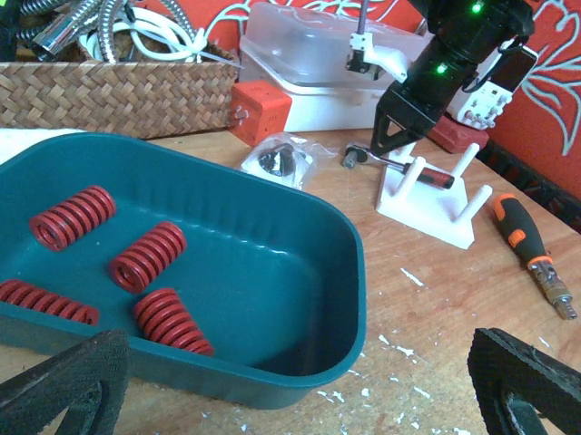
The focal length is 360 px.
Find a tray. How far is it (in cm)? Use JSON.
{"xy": [269, 274], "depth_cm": 30.0}
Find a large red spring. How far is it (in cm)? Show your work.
Pixel: (67, 221)
Edges: (64, 201), (83, 235)
Size in pixels = sqrt((83 - 64)^2 + (235 - 201)^2) = 39 px
Actual size: about 2.8 cm
Distance from the camera = focal length * actual size / size in pixels = 360 * 2.8 / 39 = 25.8 cm
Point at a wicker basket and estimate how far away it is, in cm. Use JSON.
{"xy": [146, 100], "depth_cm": 35.3}
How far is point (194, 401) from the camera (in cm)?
21.3
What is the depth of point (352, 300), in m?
0.232
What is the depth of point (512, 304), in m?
0.370
